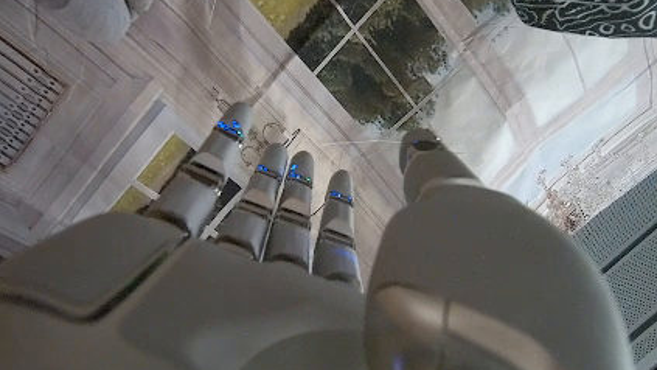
### Estimate how far from the lens the surface at (514, 160) is.
[a] 52.2 cm [b] 79.7 cm
[a]

### how much behind the surface at (24, 154) is the surface at (634, 325)
[a] 63.6 cm [b] 33.9 cm
[a]

### Compute the depth of the surface at (180, 73) in camera coordinates.
[a] 44.6 cm [b] 21.3 cm [c] 93.5 cm [d] 196.1 cm
[a]

### How much extra depth does the surface at (563, 188) have over the surface at (443, 89)?
[a] 14.4 cm [b] 23.1 cm [c] 9.0 cm
[a]

### Guess how far the surface at (67, 38) is from the lens.
[a] 66.8 cm [b] 40.3 cm
[b]

